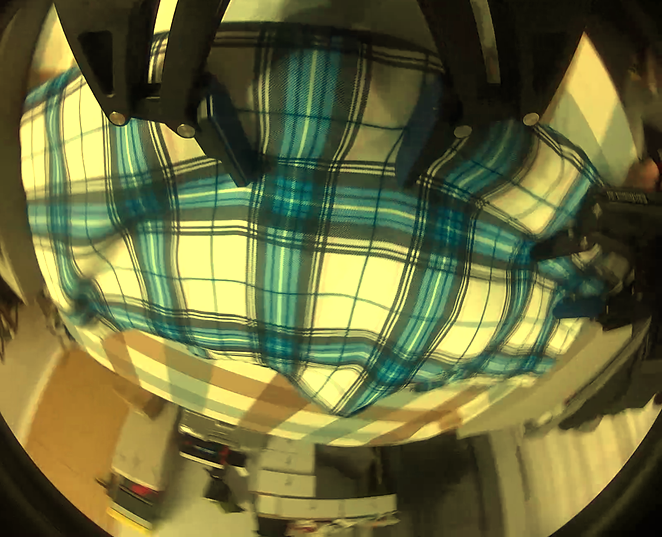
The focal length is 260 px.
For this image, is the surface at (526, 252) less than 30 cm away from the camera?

Yep

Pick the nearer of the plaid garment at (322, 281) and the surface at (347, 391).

The plaid garment at (322, 281)

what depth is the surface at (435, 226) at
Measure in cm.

12 cm

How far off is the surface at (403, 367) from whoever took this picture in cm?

14 cm

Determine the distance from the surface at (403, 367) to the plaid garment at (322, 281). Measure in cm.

8 cm

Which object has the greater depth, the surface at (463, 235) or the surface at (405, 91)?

The surface at (463, 235)

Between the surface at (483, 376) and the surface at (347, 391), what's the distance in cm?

12 cm

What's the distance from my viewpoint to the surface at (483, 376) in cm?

17 cm

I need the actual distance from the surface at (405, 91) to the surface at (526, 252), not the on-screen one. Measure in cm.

13 cm

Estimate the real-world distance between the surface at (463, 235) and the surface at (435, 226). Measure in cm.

2 cm

